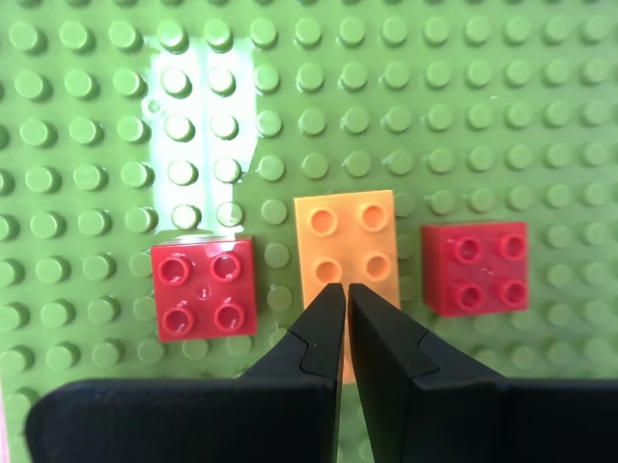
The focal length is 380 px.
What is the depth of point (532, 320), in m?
0.16
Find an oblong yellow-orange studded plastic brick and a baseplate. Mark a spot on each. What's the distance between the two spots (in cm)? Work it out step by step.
Oblong yellow-orange studded plastic brick: pixel (344, 231), depth ≈ 12.4 cm
Baseplate: pixel (161, 120), depth ≈ 13.8 cm
Offset across the image ≈ 7.7 cm
Depth offset = 13.8 - 12.4 = 1.4 cm
Straight-line distance = √(offset across the image² + depth offset²) = √(7.7² + 1.4²) = 7.8 cm
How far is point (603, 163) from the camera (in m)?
0.15
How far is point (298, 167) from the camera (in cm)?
14.4
